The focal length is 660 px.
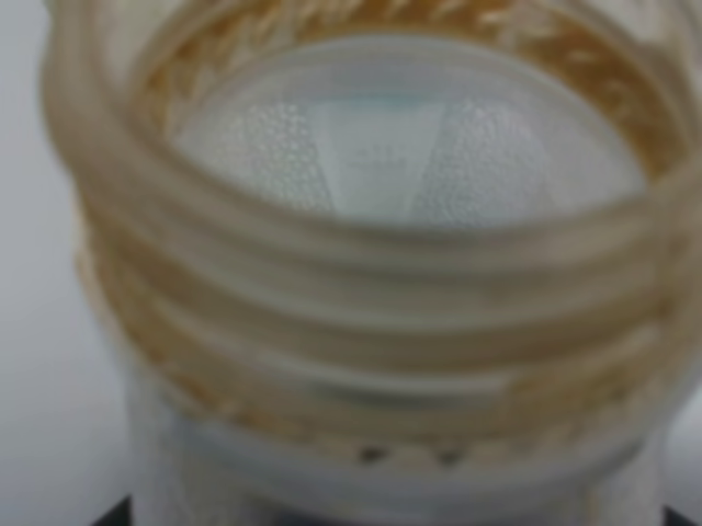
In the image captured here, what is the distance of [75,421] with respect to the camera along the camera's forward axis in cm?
16.0

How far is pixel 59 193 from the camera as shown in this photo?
0.694 ft

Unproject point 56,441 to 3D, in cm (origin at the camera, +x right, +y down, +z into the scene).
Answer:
(-6.9, 4.1, 15.7)

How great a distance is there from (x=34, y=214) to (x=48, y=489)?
0.094 metres

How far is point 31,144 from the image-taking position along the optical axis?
0.743ft

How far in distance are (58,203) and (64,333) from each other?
51mm

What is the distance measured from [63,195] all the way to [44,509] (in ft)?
0.339

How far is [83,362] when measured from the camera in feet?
0.563

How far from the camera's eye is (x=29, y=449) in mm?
155

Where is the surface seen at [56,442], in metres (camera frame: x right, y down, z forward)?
(-0.069, 0.041, 0.157)

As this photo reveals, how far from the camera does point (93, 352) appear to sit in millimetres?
174

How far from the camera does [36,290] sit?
0.188 metres

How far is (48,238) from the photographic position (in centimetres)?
20.0

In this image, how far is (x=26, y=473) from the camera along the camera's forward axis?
0.151 metres

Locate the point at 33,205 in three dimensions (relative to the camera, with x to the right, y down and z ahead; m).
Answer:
(-0.099, -0.019, 0.209)
